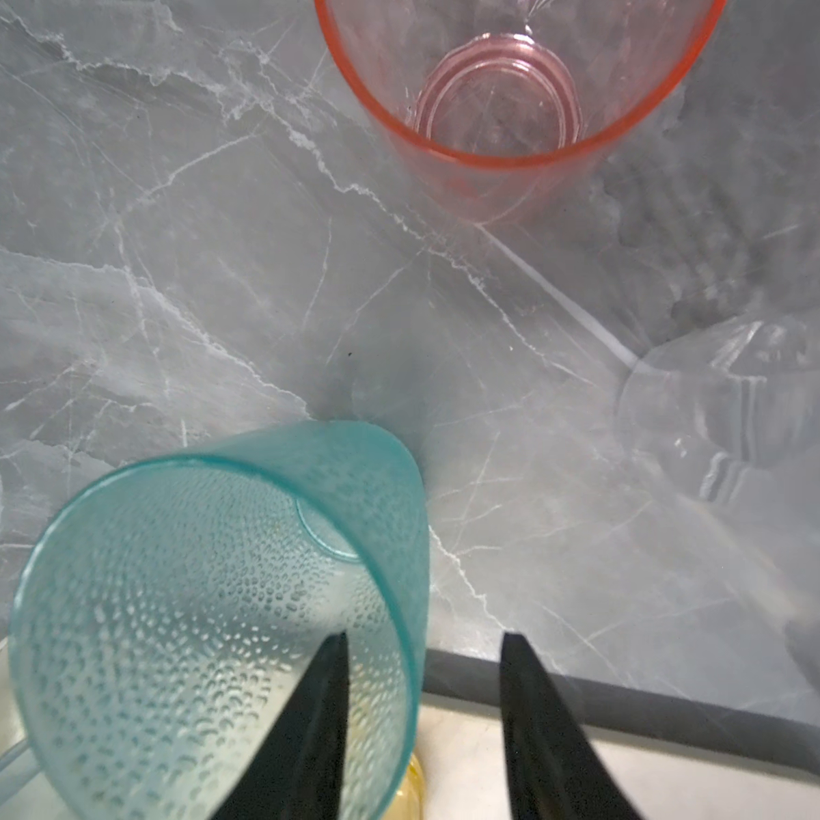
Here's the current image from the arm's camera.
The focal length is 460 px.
Q: How far is the short pink tumbler from where the picture was taken?
A: 178 millimeters
Q: The short pink tumbler sits on which side of the fingers, left or right?
A: right
Q: in gripper frame, up/down to the short pink tumbler?
A: 107 millimeters up
